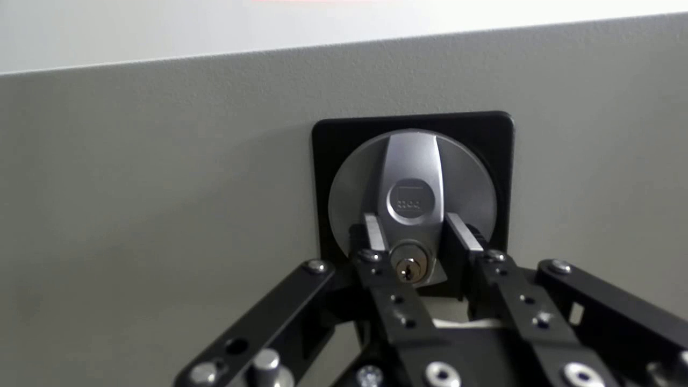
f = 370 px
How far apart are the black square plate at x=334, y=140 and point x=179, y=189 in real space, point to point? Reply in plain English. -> Straight-line distance, the black square plate at x=334, y=140 to point x=179, y=189: 3.7 inches.
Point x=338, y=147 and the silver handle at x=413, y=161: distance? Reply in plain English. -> Point x=338, y=147 and the silver handle at x=413, y=161 sit about 1.6 inches from each other.
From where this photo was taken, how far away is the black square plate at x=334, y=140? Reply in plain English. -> Judging by eye, the black square plate at x=334, y=140 is 7.4 inches from the camera.
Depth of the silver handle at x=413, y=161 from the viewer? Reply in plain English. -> The camera is separated from the silver handle at x=413, y=161 by 6.7 inches.
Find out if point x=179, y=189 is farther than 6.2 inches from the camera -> yes
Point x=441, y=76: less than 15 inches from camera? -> yes
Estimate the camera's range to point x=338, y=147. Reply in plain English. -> In this image, the depth of point x=338, y=147 is roughly 7.4 inches.
